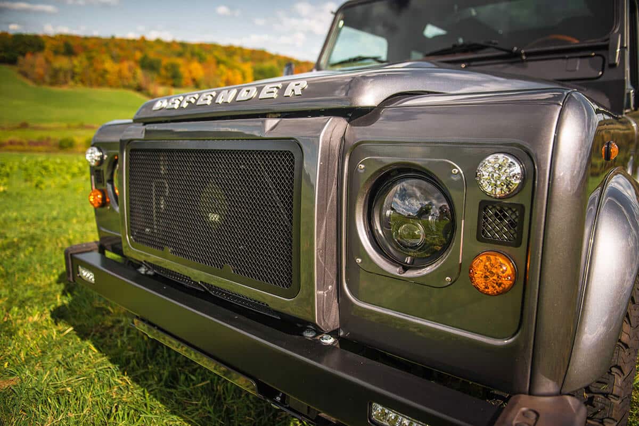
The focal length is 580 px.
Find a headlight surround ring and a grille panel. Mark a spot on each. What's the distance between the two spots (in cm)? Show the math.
Headlight surround ring: pixel (411, 218), depth ≈ 122.7 cm
Grille panel: pixel (217, 208), depth ≈ 152.2 cm
Gap across the image ≈ 46.4 cm
Depth gap = 152.2 - 122.7 = 29.5 cm
Straight-line distance = √(gap across the image² + depth gap²) = √(46.4² + 29.5²) = 55.0 cm
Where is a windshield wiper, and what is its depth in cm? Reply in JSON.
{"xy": [476, 48], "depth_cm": 204.2}
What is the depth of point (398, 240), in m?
1.249
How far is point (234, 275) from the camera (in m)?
1.470
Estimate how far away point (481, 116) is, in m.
1.147
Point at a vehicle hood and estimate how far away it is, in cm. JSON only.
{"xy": [335, 90], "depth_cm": 129.9}
